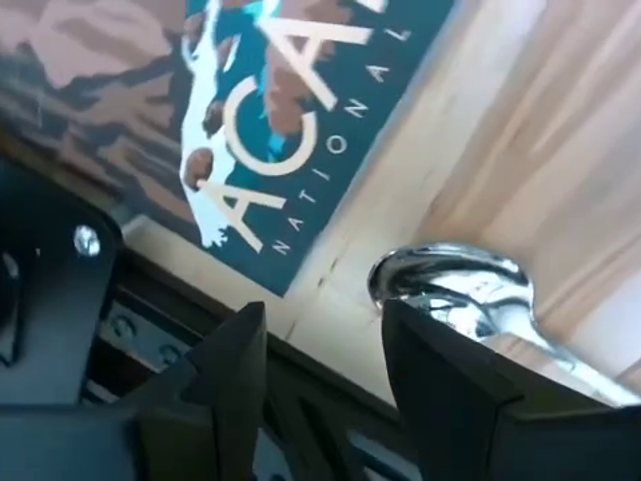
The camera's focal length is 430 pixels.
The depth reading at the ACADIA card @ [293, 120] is 5.0 inches.
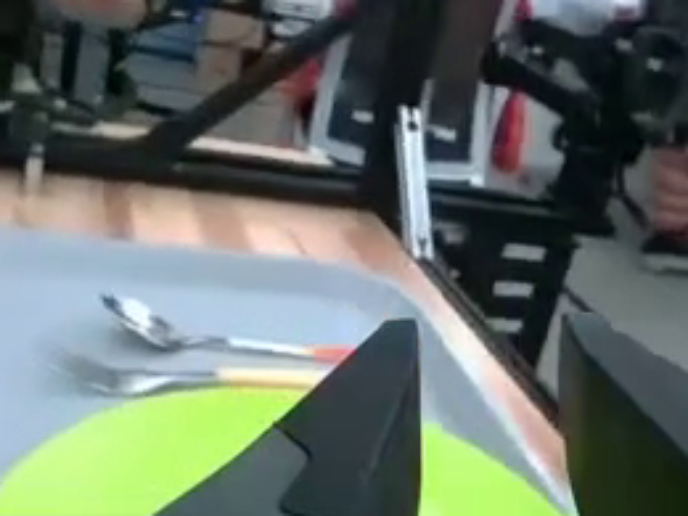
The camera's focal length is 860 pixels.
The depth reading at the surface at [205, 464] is 15.7 inches.
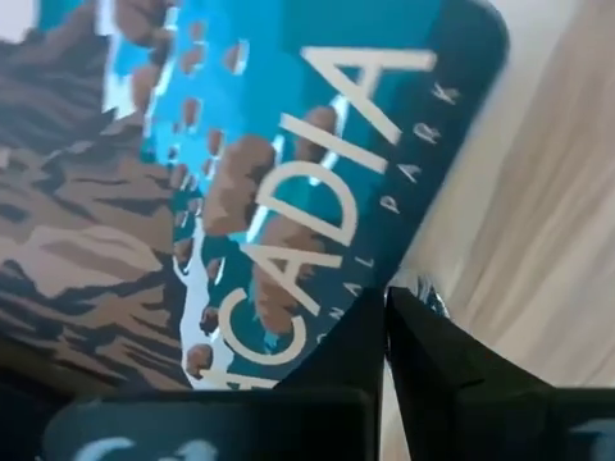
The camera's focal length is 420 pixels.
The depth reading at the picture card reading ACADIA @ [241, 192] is 4.8 inches.
